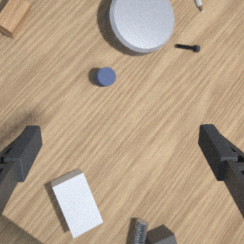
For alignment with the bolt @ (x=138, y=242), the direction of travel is right.
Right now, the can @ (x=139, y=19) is 221 mm from the gripper tips.
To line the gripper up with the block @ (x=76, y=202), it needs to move 47 mm left.
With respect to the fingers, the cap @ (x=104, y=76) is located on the left.
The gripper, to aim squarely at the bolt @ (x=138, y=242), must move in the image down.
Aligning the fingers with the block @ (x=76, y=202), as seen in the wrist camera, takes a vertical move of 154 mm down.
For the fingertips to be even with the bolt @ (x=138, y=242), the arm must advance 127 mm.
